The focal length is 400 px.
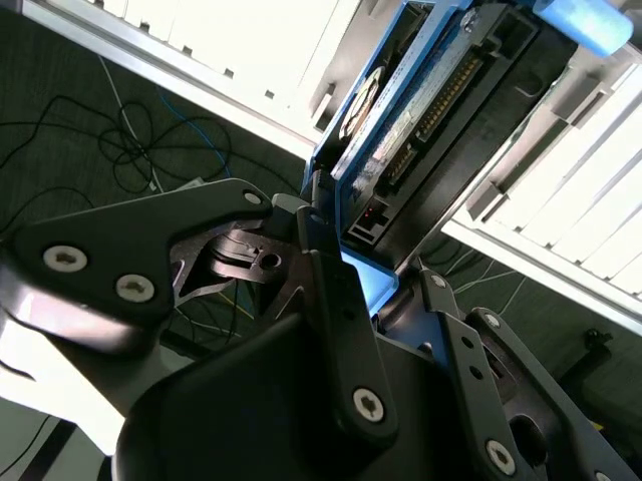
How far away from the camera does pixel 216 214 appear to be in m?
0.10

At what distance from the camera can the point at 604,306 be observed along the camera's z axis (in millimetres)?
443

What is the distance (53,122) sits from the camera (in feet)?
4.16

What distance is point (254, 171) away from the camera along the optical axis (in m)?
1.30

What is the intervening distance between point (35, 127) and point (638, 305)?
1594 mm

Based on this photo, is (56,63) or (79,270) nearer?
(79,270)

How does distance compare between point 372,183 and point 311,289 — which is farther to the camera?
point 372,183

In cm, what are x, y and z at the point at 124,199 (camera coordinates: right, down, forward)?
(-68.8, -13.7, 139.6)

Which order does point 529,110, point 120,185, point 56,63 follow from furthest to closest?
point 120,185 → point 56,63 → point 529,110

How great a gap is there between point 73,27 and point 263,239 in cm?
35.5

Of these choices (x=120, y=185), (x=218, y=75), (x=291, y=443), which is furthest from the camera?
(x=120, y=185)

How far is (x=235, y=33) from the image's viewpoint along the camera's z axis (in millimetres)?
334

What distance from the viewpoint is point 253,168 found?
4.262 ft

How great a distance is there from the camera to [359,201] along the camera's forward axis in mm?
136

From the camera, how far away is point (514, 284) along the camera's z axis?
1433 millimetres

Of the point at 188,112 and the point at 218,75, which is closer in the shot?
the point at 218,75

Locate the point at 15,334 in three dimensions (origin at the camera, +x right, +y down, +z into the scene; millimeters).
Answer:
(-51, 16, 66)

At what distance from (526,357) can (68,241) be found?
11.5 centimetres

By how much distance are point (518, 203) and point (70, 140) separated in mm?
1390

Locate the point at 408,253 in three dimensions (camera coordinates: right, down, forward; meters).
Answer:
(0.030, 0.005, 0.135)

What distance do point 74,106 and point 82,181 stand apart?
0.26 m

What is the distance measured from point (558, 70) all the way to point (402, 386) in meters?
0.09

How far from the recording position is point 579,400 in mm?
1680
